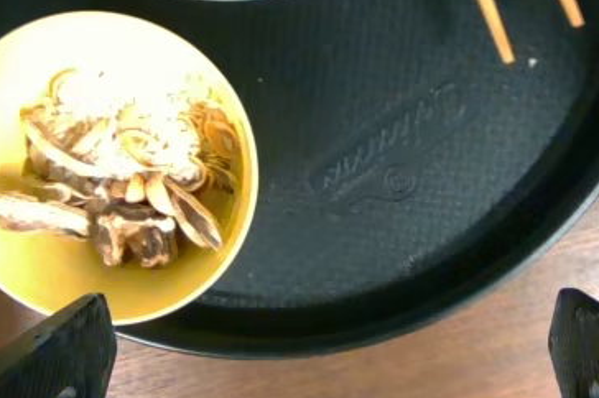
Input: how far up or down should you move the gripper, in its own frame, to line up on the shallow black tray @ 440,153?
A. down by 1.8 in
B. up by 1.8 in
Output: A
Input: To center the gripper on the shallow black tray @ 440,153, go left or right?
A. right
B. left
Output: A
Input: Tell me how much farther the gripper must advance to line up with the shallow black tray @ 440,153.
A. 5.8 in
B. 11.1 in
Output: A
